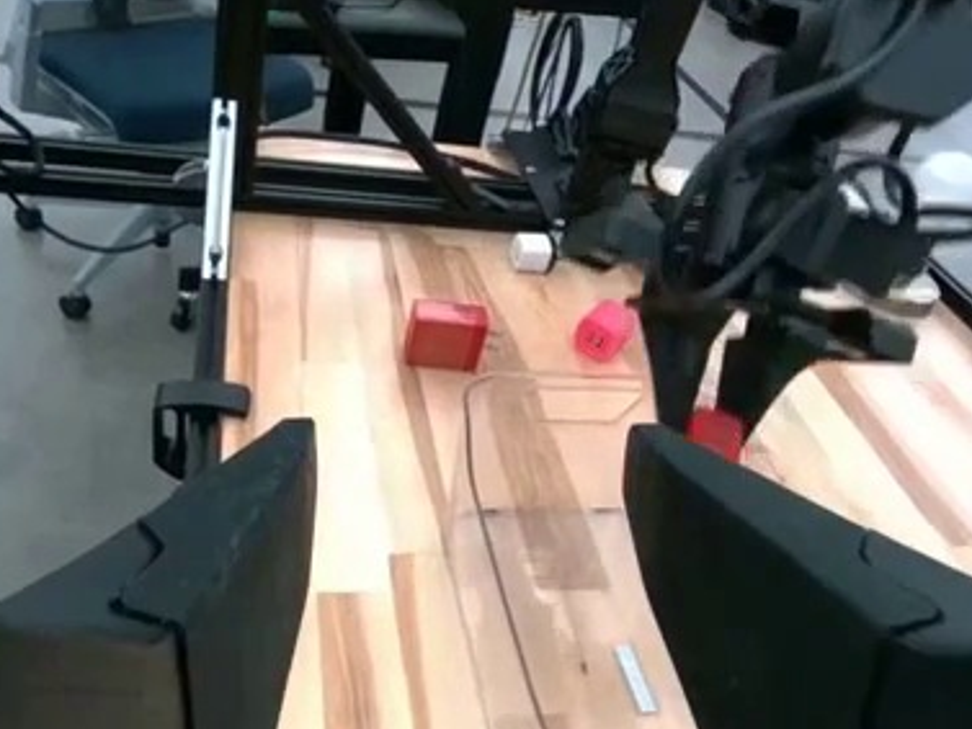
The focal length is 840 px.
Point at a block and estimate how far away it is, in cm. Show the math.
Pixel: (449, 325)
Edges: (406, 330), (482, 340)
Size in the image = √((482 − 406)² + (340 − 330)²) = 77 px
True size ≈ 5.8 cm
Distance from the camera = focal length × true size / size in the image = 840 × 5.8 / 77 = 63.3 cm
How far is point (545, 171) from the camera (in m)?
0.896
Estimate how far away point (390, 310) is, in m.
0.696
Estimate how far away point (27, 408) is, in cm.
173.2
